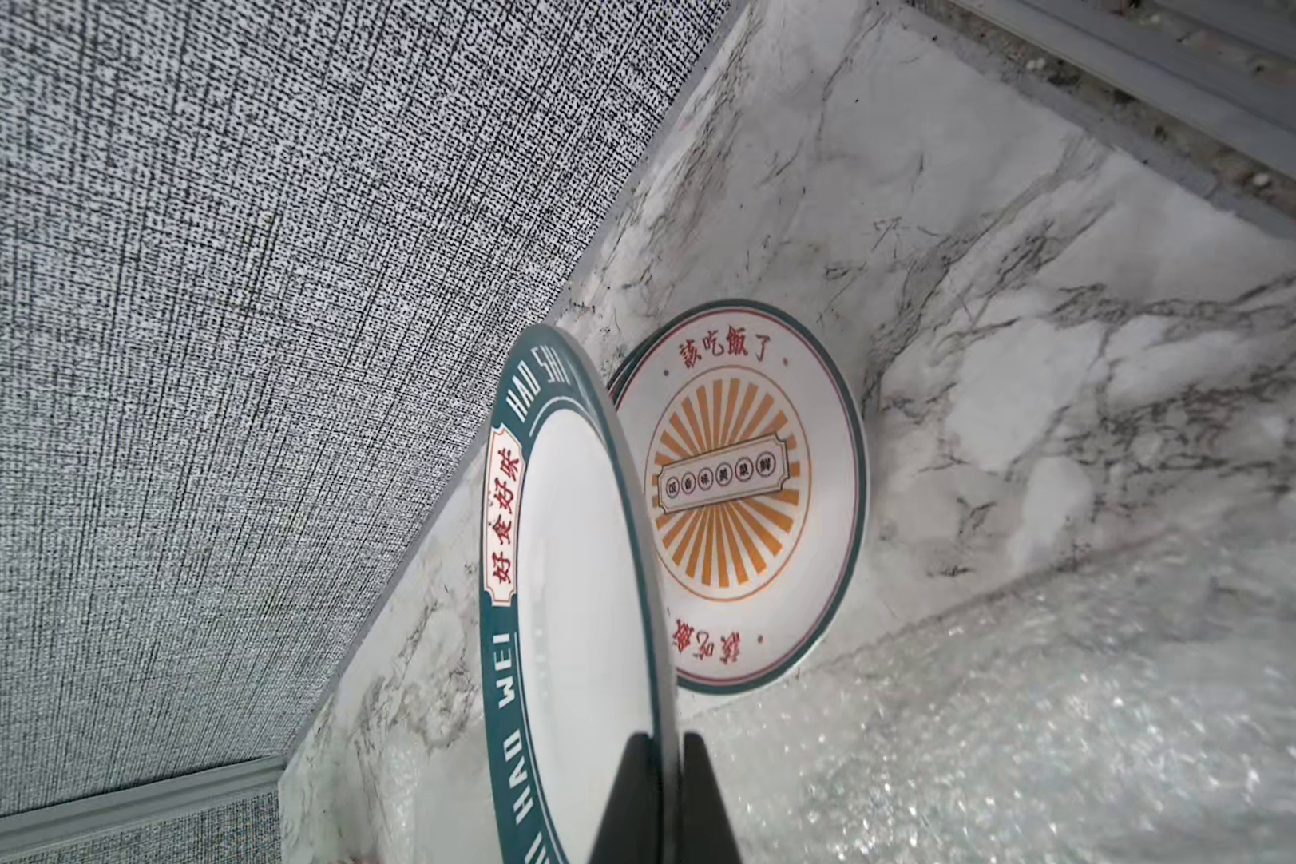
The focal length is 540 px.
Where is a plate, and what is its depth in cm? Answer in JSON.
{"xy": [739, 417], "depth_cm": 27.2}
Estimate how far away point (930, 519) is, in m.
0.217
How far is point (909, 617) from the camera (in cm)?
21.9
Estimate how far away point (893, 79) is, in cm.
25.0
